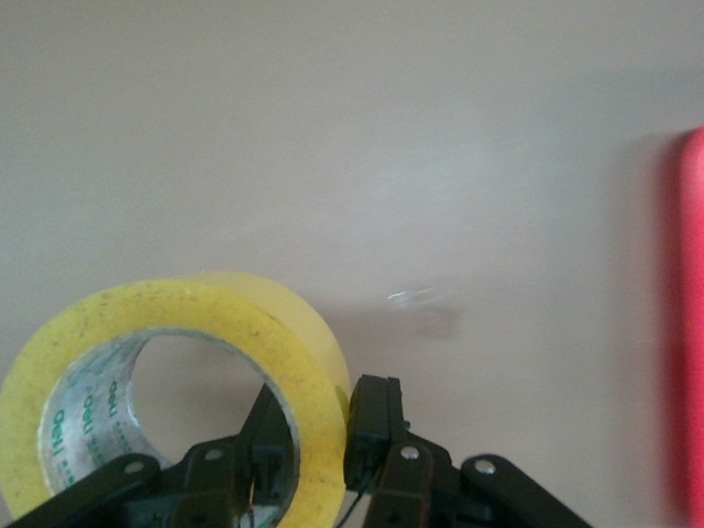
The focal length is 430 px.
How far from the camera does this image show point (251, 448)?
12.7 cm

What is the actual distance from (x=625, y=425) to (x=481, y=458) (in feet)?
0.867

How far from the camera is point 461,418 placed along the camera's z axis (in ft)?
1.021

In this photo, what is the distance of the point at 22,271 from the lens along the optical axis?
31.0 centimetres

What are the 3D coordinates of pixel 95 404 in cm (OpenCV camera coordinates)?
(-9.9, 5.3, 16.1)

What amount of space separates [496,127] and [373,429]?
0.249m

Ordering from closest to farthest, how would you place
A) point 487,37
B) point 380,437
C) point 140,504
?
point 140,504 < point 380,437 < point 487,37

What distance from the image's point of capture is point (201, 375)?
31.2 cm

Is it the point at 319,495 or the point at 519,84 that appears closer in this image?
the point at 319,495

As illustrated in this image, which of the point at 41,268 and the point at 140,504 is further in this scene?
the point at 41,268

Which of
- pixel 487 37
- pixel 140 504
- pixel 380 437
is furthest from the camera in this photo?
pixel 487 37

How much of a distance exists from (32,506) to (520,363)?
0.284 meters

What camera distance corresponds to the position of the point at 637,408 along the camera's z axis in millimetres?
308

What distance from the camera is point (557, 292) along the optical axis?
307mm

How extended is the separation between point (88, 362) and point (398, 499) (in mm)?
114

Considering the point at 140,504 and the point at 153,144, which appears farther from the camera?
the point at 153,144

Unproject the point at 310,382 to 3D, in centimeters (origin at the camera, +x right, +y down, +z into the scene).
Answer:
(-1.4, 3.8, 13.7)

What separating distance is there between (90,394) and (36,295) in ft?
0.678

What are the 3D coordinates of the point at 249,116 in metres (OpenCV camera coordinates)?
(-0.076, -0.108, 0.307)

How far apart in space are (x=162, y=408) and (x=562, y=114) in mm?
363

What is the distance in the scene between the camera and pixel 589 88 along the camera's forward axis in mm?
303

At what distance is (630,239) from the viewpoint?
0.305 meters

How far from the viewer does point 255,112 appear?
0.307 meters
